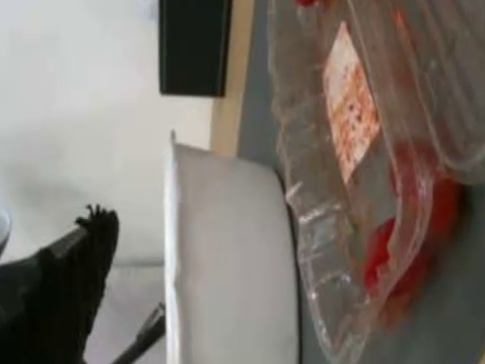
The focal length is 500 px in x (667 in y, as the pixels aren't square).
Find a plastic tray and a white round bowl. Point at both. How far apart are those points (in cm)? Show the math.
Plastic tray: pixel (481, 27), depth ~ 16.6 cm
White round bowl: pixel (230, 266), depth ~ 34.6 cm
Difference across the image ~ 12.6 cm
Depth difference = 34.6 - 16.6 = 18.0 cm
Straight-line distance = sqrt(difference across the image**2 + depth difference**2) = sqrt(12.6**2 + 18.0**2) = 22.0 cm
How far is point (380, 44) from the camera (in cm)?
19.4
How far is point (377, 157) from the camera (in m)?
0.226
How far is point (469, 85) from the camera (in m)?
0.171
